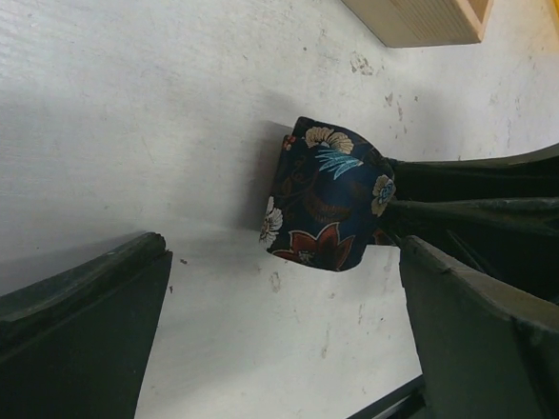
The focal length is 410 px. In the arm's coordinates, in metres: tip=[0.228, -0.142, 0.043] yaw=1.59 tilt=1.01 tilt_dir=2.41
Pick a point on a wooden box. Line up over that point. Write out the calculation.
Wooden box: at (420, 2)
Spot straight below the gripper: (219, 222)
Gap right in the picture ≈ 0.083 m
Gap up in the picture ≈ 0.094 m
Picture right, in the arm's axes = (cos(yaw), sin(yaw)) = (cos(1.59), sin(1.59)) = (-0.019, 1.000)
Picture up, in the arm's axes = (-sin(yaw), cos(yaw)) = (-1.000, -0.019)
Move = gap right × picture right + gap up × picture up = 0.083 × (-0.019, 1.000) + 0.094 × (-1.000, -0.019) = (-0.096, 0.081) m
Target = tip + move = (0.228, -0.142) + (-0.096, 0.081) = (0.132, -0.061) m
Length of the move = √((-0.096)² + 0.081²) = 0.126 m
Lined up before the move (within 0.02 m)? 0.126 ≥ 0.02, so no
